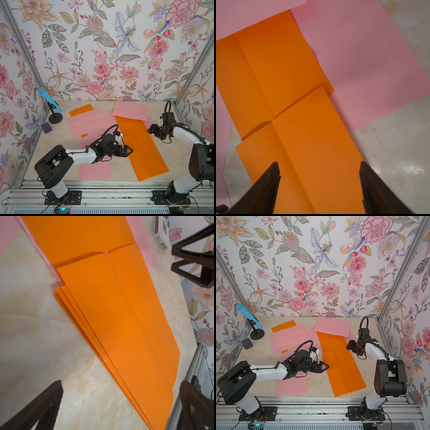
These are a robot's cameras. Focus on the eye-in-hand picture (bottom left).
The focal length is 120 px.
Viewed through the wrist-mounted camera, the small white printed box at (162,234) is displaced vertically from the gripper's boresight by 5.6 inches up.
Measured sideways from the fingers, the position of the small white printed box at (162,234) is 4.9 inches to the right.
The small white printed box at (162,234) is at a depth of 14.3 inches.
